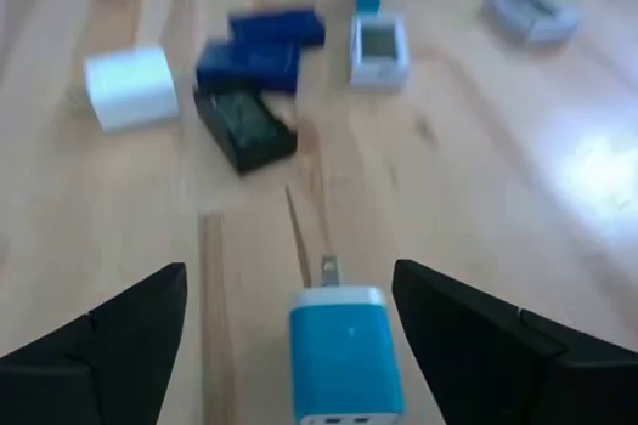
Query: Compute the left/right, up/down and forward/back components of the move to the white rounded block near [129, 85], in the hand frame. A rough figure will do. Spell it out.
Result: Eighty-two millimetres to the left, then forty-seven millimetres up, then one hundred twenty-six millimetres forward.
